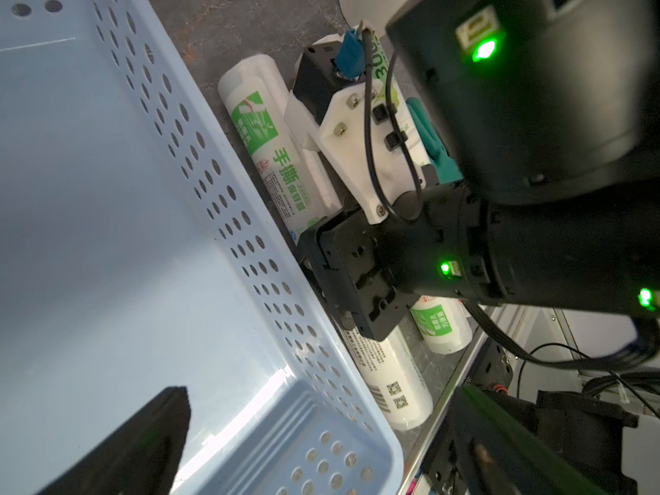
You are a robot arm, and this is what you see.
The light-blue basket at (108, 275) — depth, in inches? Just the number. 6.8
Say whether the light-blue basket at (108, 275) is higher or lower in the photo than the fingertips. higher
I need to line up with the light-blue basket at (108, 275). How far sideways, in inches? 5.0 left
